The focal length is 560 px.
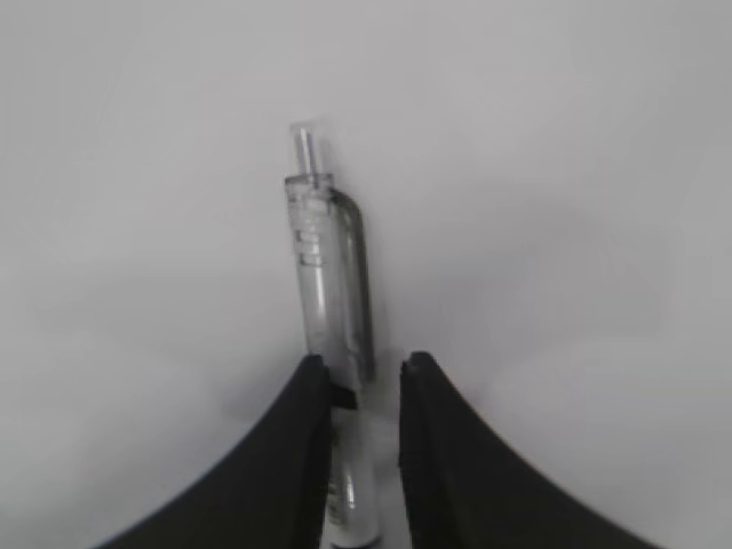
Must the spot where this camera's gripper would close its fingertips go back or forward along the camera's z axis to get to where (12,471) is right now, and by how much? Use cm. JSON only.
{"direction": "forward", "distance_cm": 2.0}

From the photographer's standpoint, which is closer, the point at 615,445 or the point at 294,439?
the point at 294,439

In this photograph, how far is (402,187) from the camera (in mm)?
130

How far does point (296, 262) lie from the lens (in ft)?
0.410

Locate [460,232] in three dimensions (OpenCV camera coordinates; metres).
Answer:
(0.021, -0.005, 0.130)

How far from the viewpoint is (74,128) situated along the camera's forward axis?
13.2cm

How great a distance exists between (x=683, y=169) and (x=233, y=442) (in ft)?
0.403

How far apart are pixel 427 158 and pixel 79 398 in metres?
0.102

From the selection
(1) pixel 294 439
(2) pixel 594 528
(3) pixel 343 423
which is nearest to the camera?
(2) pixel 594 528

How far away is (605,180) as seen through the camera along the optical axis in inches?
5.04

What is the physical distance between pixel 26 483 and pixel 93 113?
0.093 meters

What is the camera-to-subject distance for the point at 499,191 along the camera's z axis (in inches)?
5.09

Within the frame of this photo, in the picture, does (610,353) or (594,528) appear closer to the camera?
(594,528)

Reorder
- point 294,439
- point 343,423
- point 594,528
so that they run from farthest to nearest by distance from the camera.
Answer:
point 343,423, point 294,439, point 594,528

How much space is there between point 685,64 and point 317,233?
90mm

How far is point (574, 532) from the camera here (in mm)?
61

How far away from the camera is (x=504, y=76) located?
0.126m

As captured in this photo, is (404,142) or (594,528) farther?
(404,142)

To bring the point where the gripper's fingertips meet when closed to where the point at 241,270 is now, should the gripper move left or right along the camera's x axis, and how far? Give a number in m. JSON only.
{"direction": "left", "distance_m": 0.029}

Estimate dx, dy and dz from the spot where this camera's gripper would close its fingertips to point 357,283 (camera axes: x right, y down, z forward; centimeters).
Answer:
(-0.1, -1.9, 0.2)

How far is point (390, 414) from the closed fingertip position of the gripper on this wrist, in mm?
21

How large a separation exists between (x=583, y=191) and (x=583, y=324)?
31 millimetres

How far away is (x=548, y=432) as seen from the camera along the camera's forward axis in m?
0.135

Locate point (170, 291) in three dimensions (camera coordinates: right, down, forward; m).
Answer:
(-0.047, 0.009, 0.135)

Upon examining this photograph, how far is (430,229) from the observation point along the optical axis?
13.0 centimetres

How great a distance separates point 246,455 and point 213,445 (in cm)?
6.5

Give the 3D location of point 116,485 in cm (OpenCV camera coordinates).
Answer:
(-6.2, 5.8, 14.0)
